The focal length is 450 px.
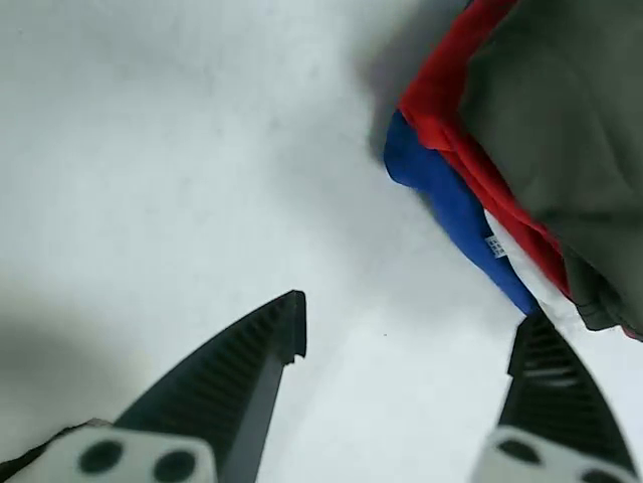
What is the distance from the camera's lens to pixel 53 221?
22.8cm

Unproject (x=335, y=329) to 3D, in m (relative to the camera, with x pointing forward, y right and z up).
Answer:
(0.262, 0.002, -0.051)

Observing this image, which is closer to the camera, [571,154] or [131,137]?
[571,154]

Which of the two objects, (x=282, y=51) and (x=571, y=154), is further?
(x=282, y=51)

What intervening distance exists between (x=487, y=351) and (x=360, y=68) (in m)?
0.18

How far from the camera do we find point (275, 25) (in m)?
0.23

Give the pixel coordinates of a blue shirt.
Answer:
(431, 181)

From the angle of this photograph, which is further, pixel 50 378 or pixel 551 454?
pixel 50 378

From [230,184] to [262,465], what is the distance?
163 millimetres

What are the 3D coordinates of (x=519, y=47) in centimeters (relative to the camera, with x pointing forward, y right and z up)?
(15.9, 6.6, 6.8)

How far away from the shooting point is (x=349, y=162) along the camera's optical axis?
250mm

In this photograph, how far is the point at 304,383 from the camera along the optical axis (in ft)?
0.86

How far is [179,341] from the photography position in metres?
0.25

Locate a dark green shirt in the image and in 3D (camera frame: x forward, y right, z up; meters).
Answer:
[562,132], at (0.165, 0.083, 0.040)

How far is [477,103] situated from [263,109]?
117mm

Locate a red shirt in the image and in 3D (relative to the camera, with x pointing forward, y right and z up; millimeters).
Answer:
(441, 101), at (193, 47, 60)

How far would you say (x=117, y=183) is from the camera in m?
0.23

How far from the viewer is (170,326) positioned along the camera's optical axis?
245 mm

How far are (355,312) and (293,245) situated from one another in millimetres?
54

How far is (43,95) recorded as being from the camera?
0.717 feet
